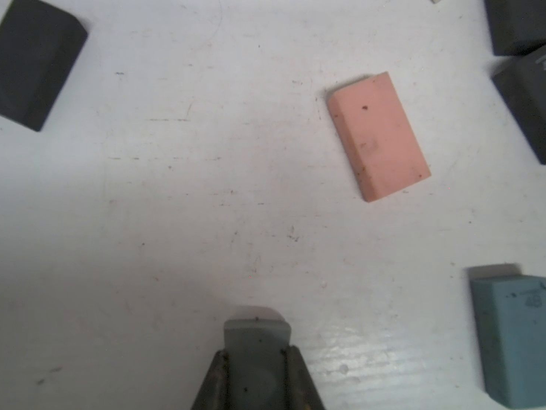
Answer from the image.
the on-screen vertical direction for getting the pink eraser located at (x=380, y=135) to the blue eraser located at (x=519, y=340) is down
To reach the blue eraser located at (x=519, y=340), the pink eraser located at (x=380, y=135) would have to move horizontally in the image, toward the right.
